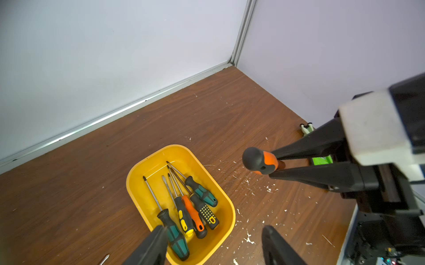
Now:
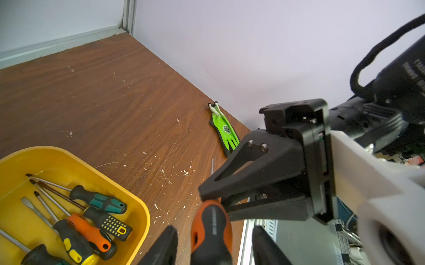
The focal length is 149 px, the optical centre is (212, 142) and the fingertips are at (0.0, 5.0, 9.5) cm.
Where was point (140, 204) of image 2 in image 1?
[229, 204]
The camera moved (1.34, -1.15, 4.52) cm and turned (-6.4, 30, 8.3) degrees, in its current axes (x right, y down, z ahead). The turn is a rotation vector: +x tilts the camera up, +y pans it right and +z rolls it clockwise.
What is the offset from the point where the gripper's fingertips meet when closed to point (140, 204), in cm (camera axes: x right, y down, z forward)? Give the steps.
Same point in image 1: (229, 204)
Lens distortion: small, but non-square pixels can throw off triangulation
Depth by eye: about 29.0 cm
Right of the camera: about -13.9 cm
Down from the camera: about 11.3 cm
From the fingertips = (right, down, depth) - fingertips = (-13.9, 11.3, 29.0) - (0.0, 5.0, 9.5) = (-13.9, 6.3, 19.5) cm
Between the fingers? no
